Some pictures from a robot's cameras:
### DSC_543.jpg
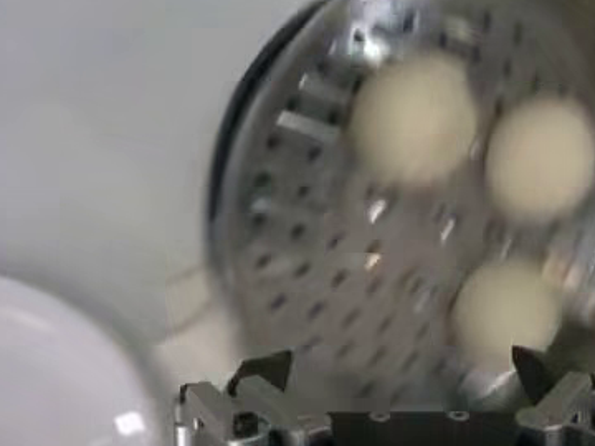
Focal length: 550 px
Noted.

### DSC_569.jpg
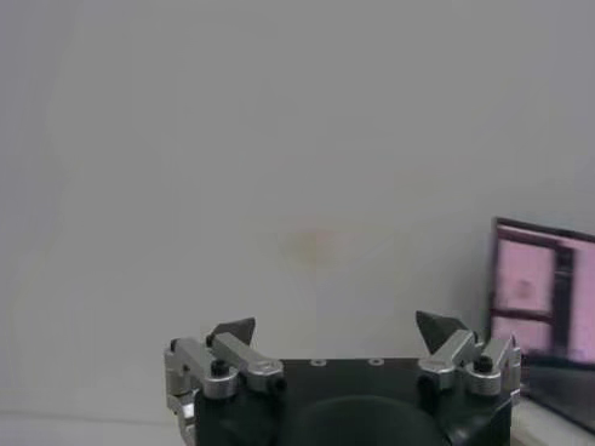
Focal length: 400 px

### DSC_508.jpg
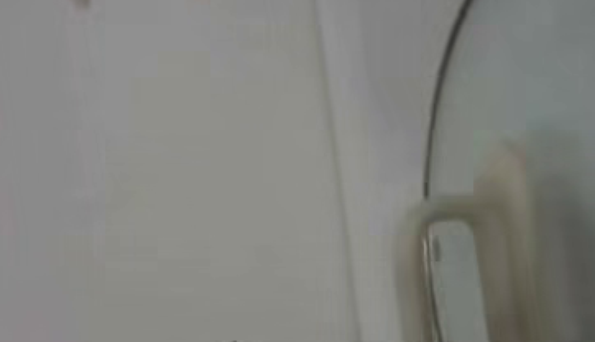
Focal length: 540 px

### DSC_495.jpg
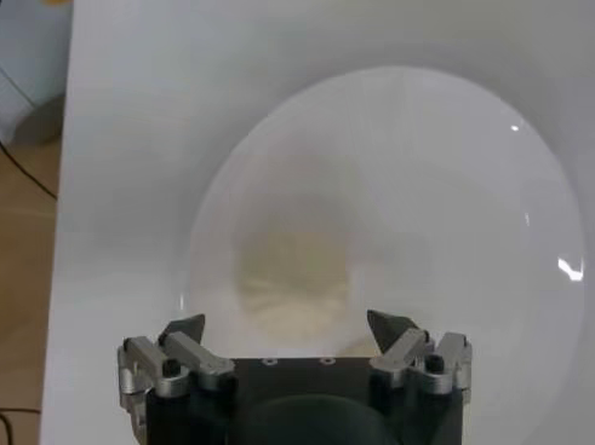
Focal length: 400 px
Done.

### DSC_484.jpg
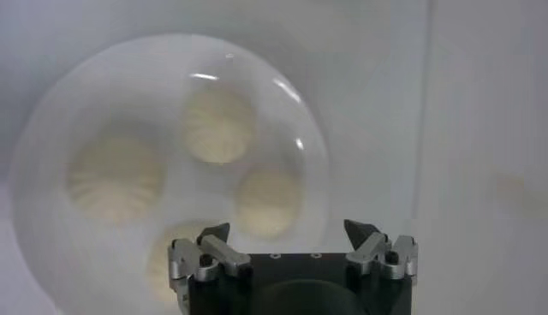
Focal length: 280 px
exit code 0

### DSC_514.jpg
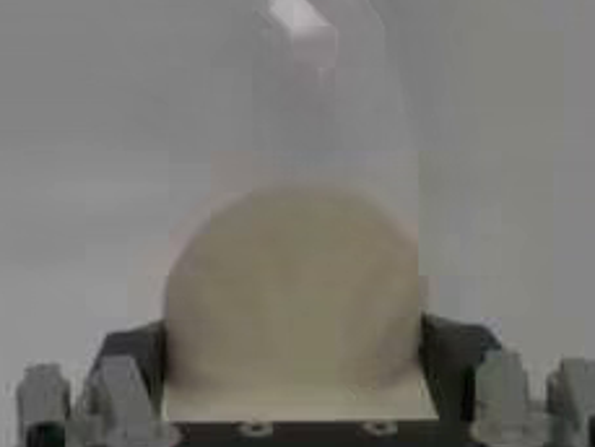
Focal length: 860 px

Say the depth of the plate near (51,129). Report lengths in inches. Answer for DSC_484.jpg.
About 9.7 inches
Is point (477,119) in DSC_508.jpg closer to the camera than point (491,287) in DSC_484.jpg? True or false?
True
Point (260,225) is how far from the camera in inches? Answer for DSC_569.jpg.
About 27.1 inches
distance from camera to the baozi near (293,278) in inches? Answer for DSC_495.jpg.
About 11.4 inches
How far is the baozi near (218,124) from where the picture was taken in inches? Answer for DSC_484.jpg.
About 12.5 inches
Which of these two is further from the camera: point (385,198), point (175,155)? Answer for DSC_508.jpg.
Point (175,155)
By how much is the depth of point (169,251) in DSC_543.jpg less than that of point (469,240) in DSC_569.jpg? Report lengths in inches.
10.9 inches
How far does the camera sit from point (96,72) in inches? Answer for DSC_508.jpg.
About 22.4 inches
